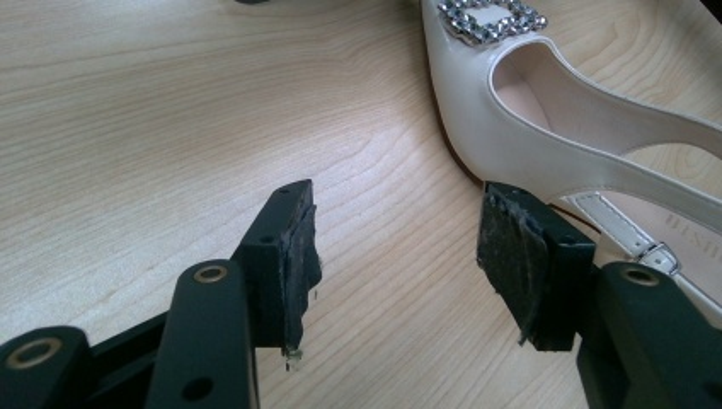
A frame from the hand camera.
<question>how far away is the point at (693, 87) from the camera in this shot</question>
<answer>33.6 cm.</answer>
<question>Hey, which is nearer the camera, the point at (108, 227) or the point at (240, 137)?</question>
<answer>The point at (108, 227).</answer>
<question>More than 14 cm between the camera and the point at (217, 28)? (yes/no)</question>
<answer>Yes.</answer>
